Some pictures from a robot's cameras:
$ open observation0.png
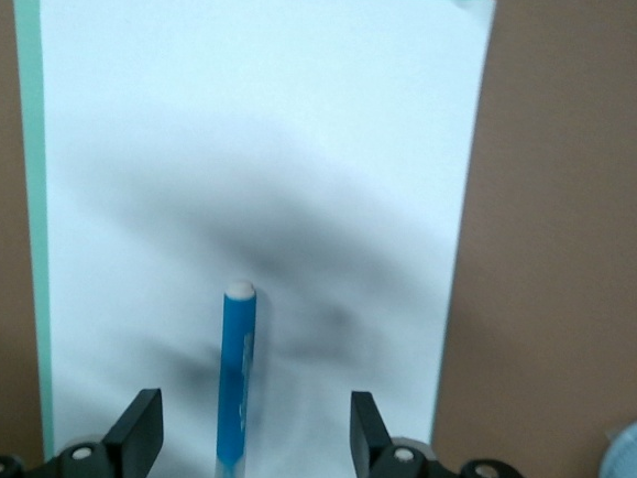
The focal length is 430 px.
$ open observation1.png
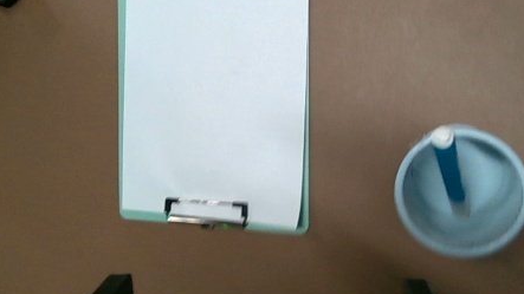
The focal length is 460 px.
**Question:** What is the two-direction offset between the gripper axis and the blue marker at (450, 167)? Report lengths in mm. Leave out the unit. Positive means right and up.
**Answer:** [117, 9]

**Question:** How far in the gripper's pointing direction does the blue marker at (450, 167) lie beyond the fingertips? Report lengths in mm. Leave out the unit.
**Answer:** 161

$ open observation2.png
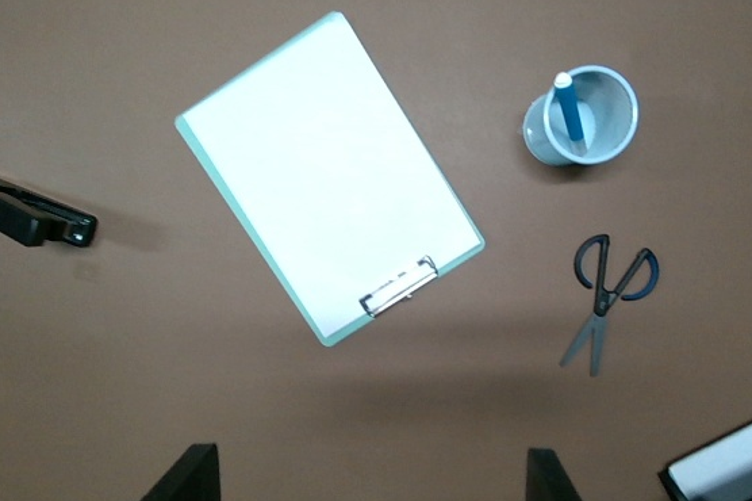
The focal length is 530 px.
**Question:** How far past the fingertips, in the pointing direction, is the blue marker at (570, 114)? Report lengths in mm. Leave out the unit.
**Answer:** 366

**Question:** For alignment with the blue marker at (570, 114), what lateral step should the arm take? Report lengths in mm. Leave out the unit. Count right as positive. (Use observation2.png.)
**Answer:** 169

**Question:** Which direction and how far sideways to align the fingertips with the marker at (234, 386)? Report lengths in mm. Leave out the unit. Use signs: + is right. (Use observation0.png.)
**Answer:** -16

